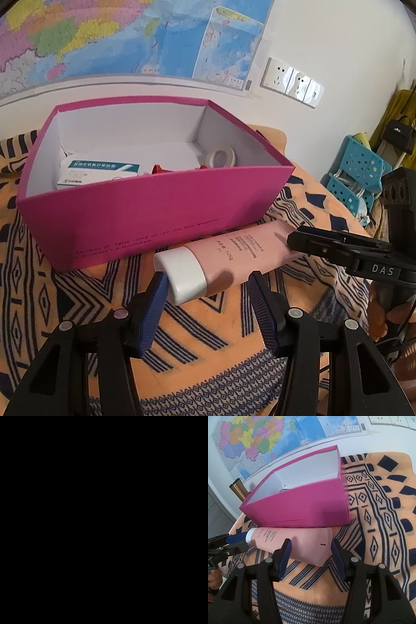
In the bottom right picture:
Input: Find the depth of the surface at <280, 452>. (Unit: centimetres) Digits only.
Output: 35.4
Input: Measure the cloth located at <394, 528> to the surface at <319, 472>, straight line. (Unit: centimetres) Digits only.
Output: 31.5
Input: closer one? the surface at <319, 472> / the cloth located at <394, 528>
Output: cloth located at <394, 528>
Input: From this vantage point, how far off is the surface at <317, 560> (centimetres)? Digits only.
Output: 11.6
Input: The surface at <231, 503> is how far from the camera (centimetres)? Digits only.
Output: 98.1
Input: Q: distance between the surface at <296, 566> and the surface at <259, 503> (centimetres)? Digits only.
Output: 15.2
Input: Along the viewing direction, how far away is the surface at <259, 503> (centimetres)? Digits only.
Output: 18.8
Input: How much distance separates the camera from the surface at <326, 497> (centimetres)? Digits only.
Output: 14.2
